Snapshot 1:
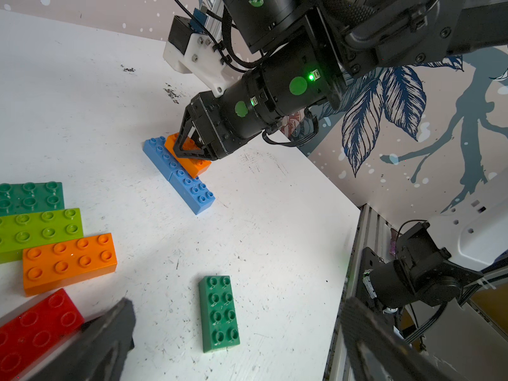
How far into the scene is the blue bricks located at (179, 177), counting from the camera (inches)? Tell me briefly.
About 11.6 in from the camera.
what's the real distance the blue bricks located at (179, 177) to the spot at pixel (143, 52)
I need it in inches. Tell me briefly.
Best guess: 15.2 in.
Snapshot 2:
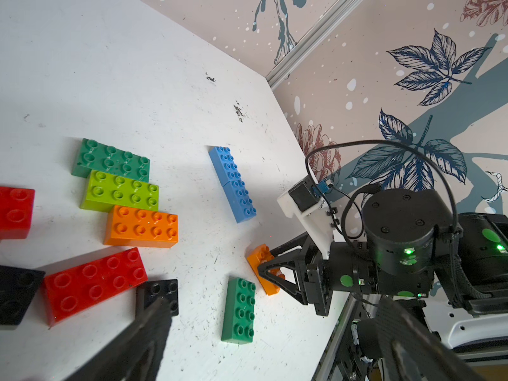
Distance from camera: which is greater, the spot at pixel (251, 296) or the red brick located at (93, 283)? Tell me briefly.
The farther one is the spot at pixel (251, 296).
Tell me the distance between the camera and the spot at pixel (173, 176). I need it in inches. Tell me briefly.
Maybe 12.1 in.
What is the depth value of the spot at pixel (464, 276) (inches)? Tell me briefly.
Looks like 7.1 in.
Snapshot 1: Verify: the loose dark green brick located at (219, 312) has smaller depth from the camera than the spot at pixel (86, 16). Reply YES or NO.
YES
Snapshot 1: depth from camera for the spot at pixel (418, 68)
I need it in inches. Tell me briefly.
19.8 in or so.
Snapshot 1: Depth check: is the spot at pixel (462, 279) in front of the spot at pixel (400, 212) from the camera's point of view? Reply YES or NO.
YES
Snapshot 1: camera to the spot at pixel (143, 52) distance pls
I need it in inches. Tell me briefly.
It's 19.2 in away.
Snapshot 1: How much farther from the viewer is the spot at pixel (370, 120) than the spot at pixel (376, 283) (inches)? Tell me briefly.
Around 7.6 in deeper.
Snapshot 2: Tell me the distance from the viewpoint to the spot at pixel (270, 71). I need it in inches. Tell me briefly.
32.5 in, roughly.
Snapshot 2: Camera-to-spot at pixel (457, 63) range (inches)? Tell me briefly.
Its depth is about 19.4 in.
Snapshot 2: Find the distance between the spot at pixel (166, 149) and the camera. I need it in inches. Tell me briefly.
Depth: 12.7 in.
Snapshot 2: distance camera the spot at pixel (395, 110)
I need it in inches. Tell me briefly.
The depth is 23.3 in.
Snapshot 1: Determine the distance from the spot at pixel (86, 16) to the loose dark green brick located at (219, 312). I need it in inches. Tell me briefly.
That's roughly 24.5 in.
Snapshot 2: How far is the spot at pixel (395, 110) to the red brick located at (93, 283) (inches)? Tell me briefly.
They're about 29.1 in apart.
